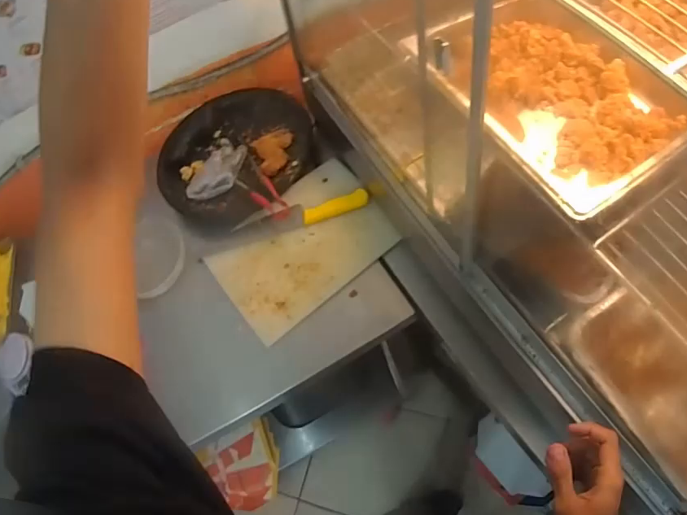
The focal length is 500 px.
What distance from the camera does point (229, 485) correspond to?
1408mm

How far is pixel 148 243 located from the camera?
3.296ft

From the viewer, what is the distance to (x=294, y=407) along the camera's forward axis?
150.0cm

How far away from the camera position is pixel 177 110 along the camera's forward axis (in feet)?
3.854

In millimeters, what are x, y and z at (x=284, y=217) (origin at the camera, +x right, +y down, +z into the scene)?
(-116, -75, 976)

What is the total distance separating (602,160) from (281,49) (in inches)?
35.41

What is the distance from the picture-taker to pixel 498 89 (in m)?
0.548

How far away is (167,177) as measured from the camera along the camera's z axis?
3.496ft

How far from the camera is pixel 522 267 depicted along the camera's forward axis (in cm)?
73.3

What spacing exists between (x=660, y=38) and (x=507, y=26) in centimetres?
23.4

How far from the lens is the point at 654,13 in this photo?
0.568m

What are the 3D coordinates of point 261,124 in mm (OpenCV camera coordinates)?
(-196, -298, 1121)

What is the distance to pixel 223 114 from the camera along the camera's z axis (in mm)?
1174

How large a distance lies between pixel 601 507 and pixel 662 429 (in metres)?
0.216

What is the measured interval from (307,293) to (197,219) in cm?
30.1

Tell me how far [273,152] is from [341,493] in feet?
3.557

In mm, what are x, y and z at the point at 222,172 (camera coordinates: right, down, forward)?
(-251, -166, 994)
